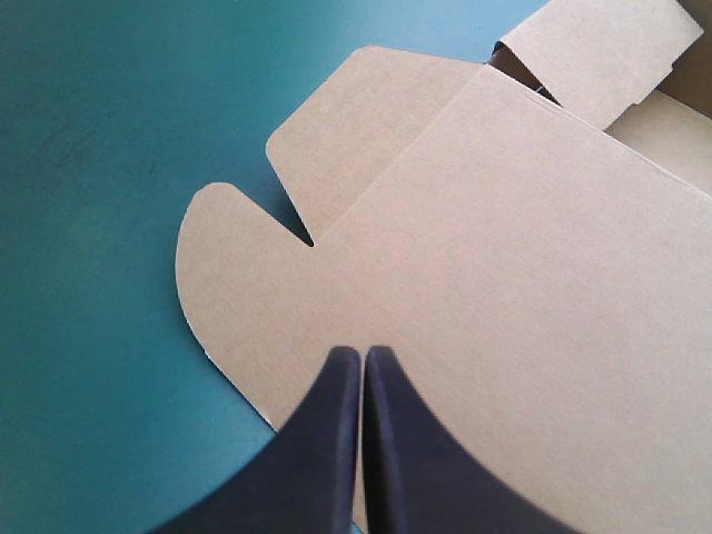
Judging by eye, the surface at 559,206 is 35.6 cm from the camera.
The actual distance between the surface at 177,253 and the surface at 218,199 is close to 5.1 cm.
Seen from the camera, the surface at 177,253 lies at a depth of 40.8 cm.
Checking the surface at 218,199 against the surface at 488,501, the farther from the camera turns out to be the surface at 218,199.
